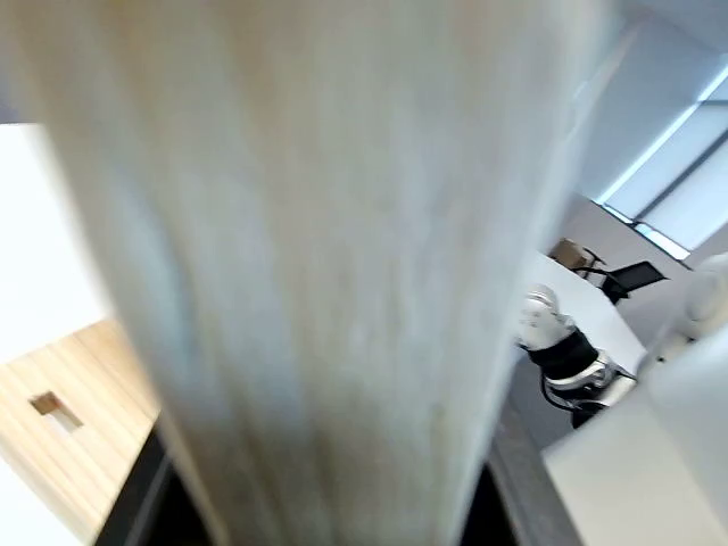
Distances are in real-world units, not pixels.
### How much is the distance from pixel column 68, row 334 to pixel column 496, row 184? Tell me briefly.
Looks like 16.5 inches.

### How much is the distance from pixel column 17, row 418 to pixel column 314, row 448? Tell me briefly.
~13.4 inches

### How far back from the lens is pixel column 327, row 218? Tell me briefly.
1.7 inches, roughly.

### Tell me how far it is between pixel column 98, row 357 and pixel column 327, row 218. Tell me briefly.
15.5 inches or so.

### What depth would a depth sensor at the camera report for pixel column 98, row 357? Tell me briefly.
13.2 inches from the camera.

